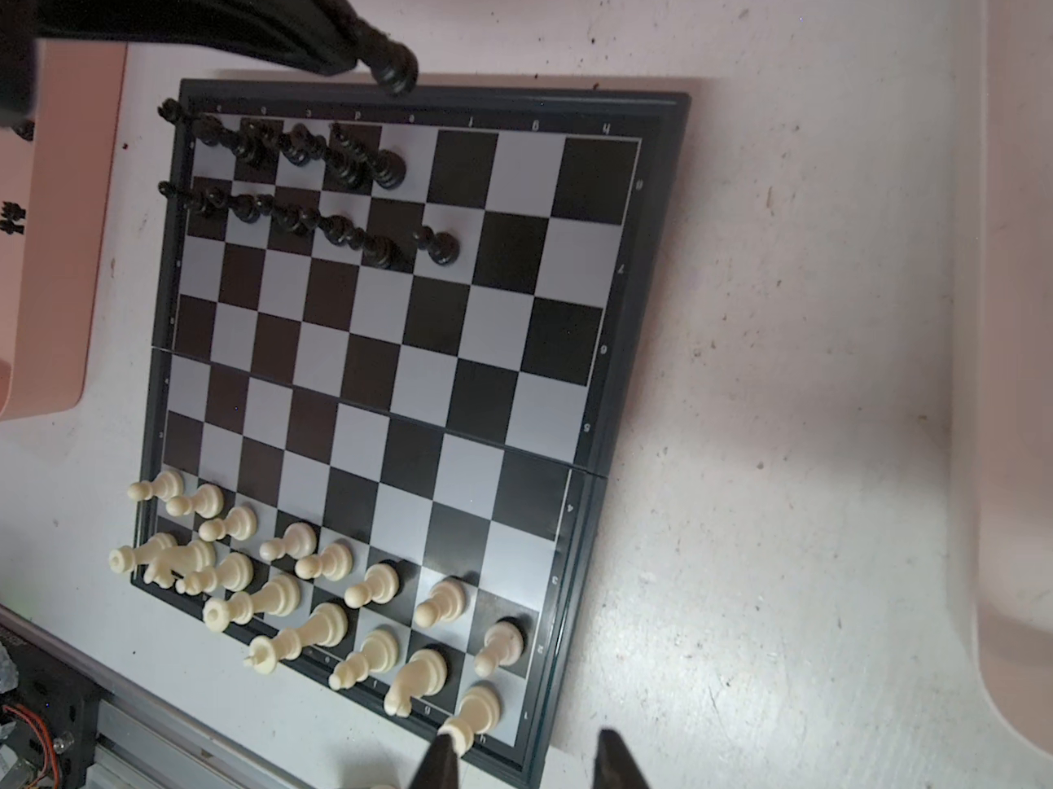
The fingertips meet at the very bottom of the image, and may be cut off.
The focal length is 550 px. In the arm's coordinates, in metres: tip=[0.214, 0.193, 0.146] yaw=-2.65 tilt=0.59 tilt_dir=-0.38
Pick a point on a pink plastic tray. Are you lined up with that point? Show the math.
Pink plastic tray: pixel (46, 387)
Going straight down, the gripper lands at: (645, 576)
Offset right in the picture ≈ -0.345 m
Offset up in the picture ≈ 0.079 m
Picture right, in the arm's axes = (cos(yaw), sin(yaw)) = (cos(-2.65), sin(-2.65)) = (-0.882, -0.472)
Picture up, in the arm's axes = (-sin(yaw), cos(yaw)) = (0.472, -0.882)
Move = offset right × picture right + offset up × picture up = -0.345 × (-0.882, -0.472) + 0.079 × (0.472, -0.882) = (0.342, 0.093) m
New position = tip + move = (0.214, 0.193) + (0.342, 0.093) = (0.556, 0.286) m
Length of the move = √(0.342² + 0.093²) = 0.354 m
Lined up (within 0.02 m)? 0.354 ≥ 0.02, so no
